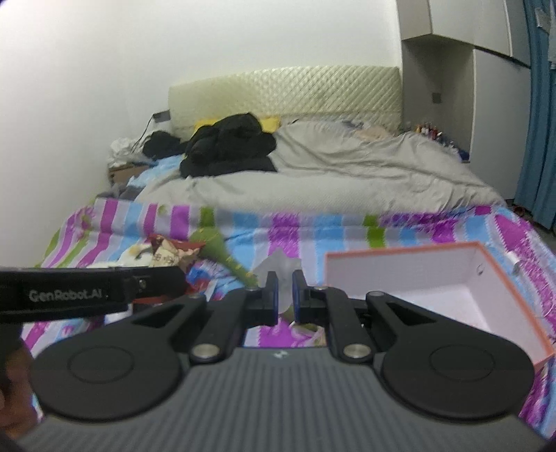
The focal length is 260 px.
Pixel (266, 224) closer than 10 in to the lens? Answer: no
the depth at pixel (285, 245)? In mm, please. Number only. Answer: 674
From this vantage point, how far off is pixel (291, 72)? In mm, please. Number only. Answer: 1717
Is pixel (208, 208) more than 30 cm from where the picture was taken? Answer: yes
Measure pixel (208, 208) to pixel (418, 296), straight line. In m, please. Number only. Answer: 0.613
